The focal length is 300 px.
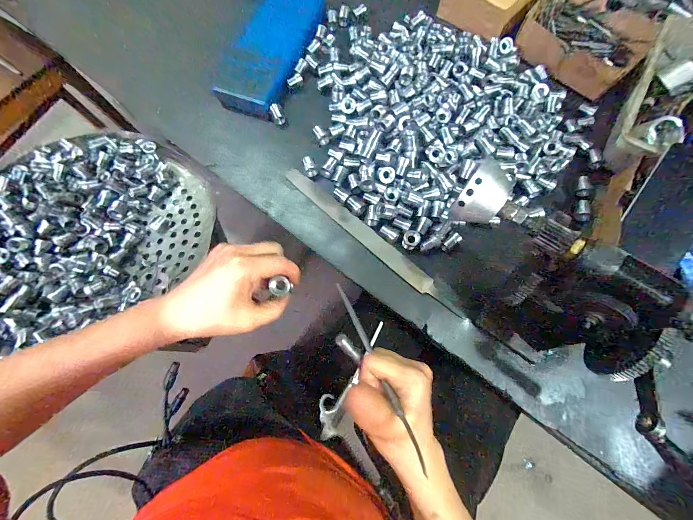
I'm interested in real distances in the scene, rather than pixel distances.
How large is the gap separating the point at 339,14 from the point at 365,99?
0.700 feet

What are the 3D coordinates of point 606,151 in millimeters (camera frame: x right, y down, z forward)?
(354, -147, 405)

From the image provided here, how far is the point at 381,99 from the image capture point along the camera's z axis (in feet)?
1.400

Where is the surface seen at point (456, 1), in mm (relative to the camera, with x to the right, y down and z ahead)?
(184, -432, 498)

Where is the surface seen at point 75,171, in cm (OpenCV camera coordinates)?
(-41.6, -13.6, 45.9)

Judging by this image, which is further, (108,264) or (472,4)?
(472,4)

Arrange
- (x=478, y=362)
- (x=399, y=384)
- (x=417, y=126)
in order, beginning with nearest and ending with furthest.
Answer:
(x=399, y=384) < (x=478, y=362) < (x=417, y=126)

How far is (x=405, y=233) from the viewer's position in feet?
1.247

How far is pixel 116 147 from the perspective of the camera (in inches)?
18.67

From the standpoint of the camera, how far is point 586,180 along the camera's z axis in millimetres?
413

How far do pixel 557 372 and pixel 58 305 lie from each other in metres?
0.627

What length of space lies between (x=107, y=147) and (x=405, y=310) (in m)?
0.523

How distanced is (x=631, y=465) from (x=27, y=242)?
809 mm

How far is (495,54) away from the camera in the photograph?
46.2cm

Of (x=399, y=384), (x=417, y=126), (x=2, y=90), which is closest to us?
(x=399, y=384)

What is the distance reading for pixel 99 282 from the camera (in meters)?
0.415

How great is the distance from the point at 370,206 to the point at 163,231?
327mm

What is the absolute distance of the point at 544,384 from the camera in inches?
13.61

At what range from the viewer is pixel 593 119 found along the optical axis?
43.8 centimetres

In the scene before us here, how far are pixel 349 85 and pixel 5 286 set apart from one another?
21.51 inches

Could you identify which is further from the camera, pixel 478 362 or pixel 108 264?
pixel 108 264

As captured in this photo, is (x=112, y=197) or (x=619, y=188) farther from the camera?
(x=112, y=197)

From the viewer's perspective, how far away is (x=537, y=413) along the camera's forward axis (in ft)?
1.109
